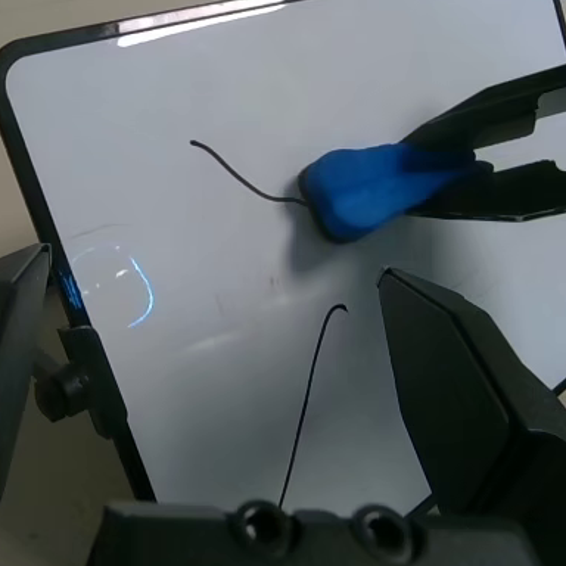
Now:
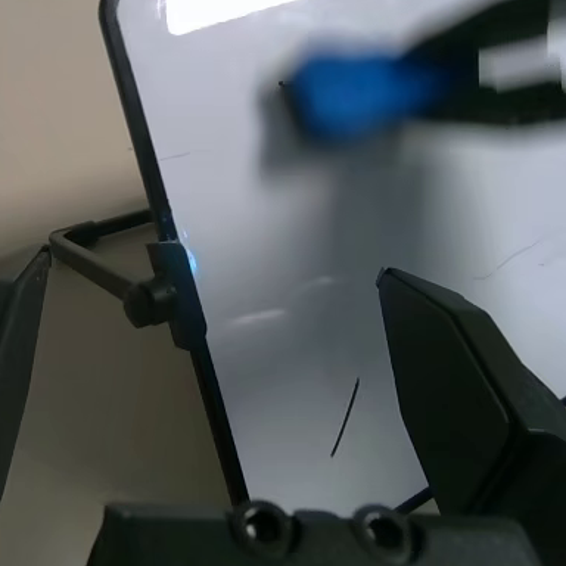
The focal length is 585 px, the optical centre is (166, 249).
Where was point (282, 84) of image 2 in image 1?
[194, 143]
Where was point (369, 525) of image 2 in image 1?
on the gripper
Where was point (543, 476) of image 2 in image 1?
on the gripper
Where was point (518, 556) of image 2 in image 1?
on the gripper
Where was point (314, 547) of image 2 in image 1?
on the gripper
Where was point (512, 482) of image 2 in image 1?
on the gripper
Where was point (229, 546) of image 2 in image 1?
on the gripper
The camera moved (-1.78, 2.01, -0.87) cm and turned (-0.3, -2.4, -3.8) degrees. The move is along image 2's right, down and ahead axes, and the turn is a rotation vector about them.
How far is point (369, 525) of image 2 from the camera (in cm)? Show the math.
Same point in image 1: it moves with the camera, so can't triangulate
Depth ≈ 6.0 cm
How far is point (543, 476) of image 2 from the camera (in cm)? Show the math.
Same point in image 1: it moves with the camera, so can't triangulate
Depth ≈ 7.9 cm
